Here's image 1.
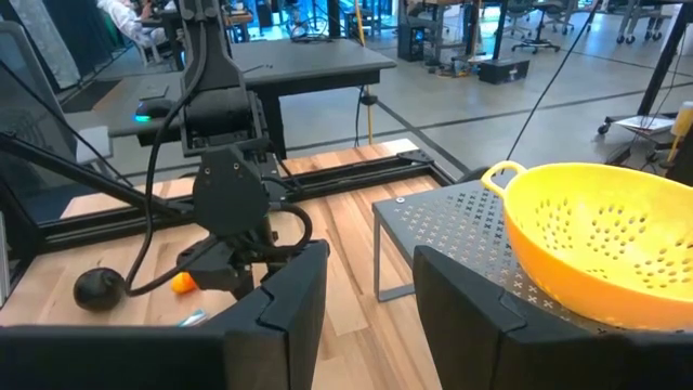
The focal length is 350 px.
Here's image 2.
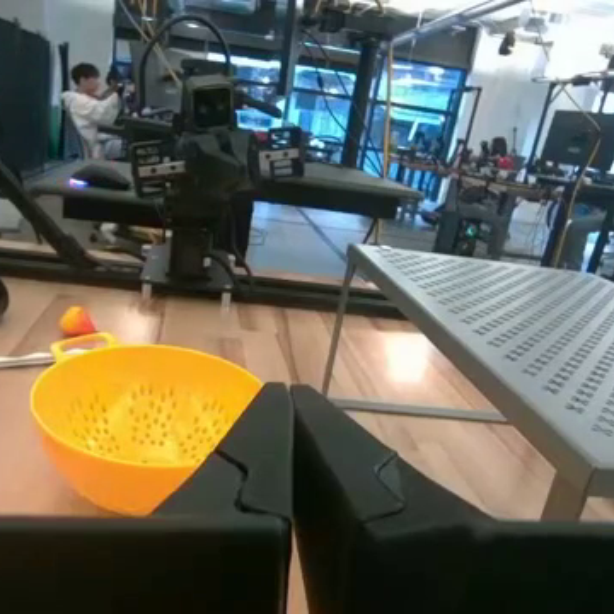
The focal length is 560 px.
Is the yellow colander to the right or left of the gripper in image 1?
Right
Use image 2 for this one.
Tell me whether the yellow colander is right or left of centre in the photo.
Left
